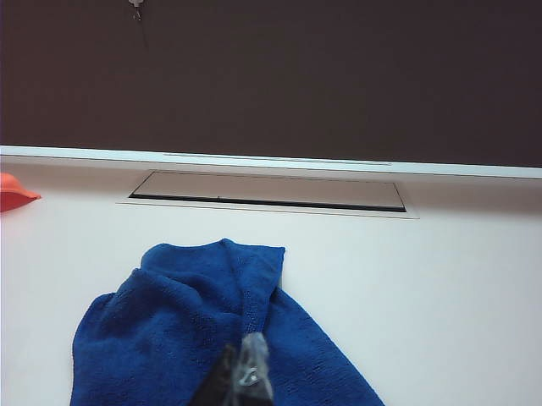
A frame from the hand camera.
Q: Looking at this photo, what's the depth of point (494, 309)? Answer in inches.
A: 13.5 inches
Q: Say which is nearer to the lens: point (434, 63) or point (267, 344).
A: point (267, 344)
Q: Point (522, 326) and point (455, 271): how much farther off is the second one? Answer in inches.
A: 2.7 inches
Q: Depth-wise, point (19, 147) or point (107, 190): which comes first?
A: point (107, 190)
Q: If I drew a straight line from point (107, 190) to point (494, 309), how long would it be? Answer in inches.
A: 19.2 inches
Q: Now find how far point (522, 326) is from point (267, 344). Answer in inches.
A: 8.6 inches
